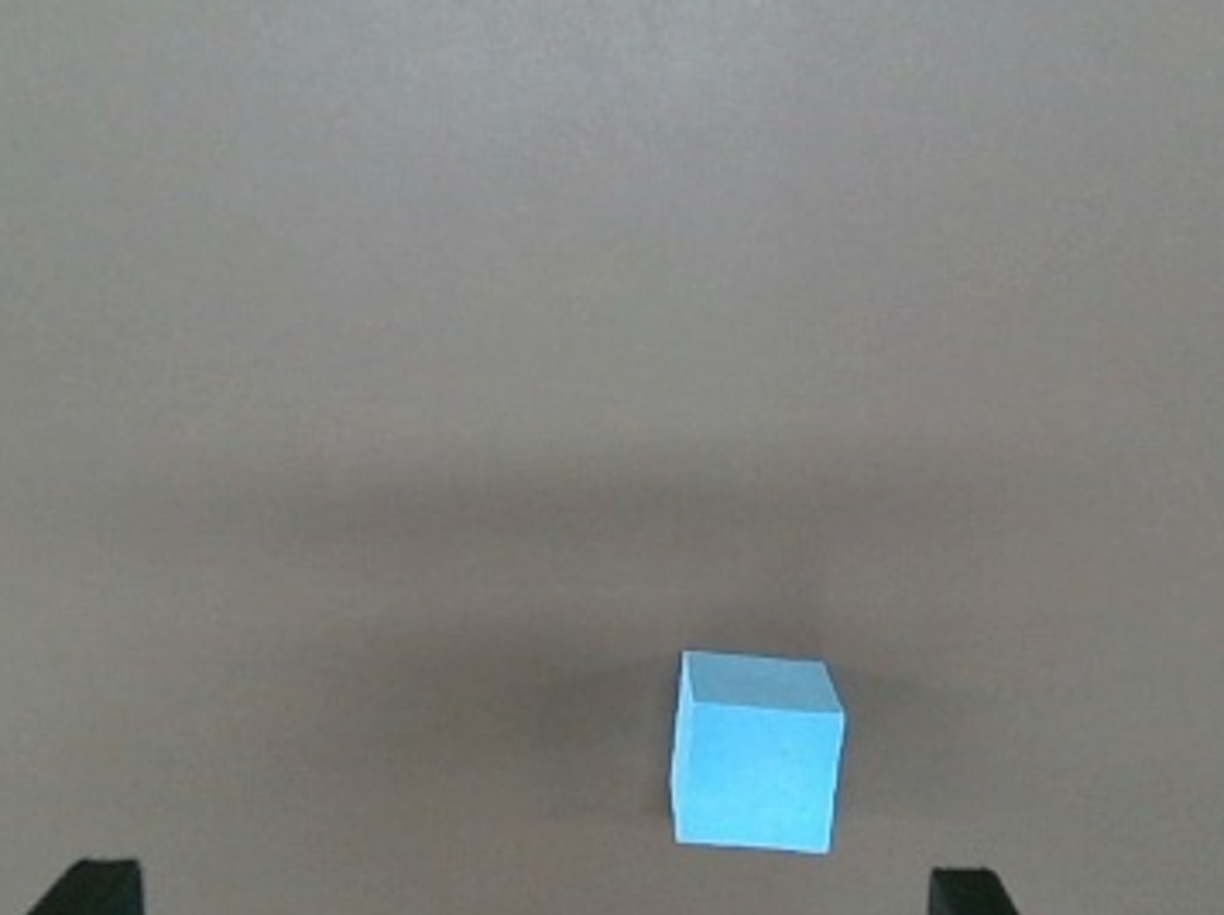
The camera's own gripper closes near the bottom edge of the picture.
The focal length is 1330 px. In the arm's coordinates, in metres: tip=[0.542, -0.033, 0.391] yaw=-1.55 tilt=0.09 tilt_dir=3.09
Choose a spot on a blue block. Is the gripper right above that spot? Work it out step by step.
Blue block: pixel (756, 772)
Spot straight below the gripper: (605, 375)
Error right in the picture ≈ 0.057 m
Error up in the picture ≈ -0.151 m
Picture right, in the arm's axes = (cos(yaw), sin(yaw)) = (cos(-1.55), sin(-1.55)) = (0.021, -1.000)
Picture up, in the arm's axes = (-sin(yaw), cos(yaw)) = (1.000, 0.021)
Move = error right * picture right + error up * picture up = 0.057 * (0.021, -1.000) + (-0.151) * (1.000, 0.021) = (-0.150, -0.060) m
New position = tip + move = (0.542, -0.033) + (-0.150, -0.060) = (0.392, -0.093) m
Length of the move = sqrt((-0.150)^2 + (-0.060)^2) = 0.162 m
Lined up (within 0.02 m)? 0.162 >= 0.02, so no
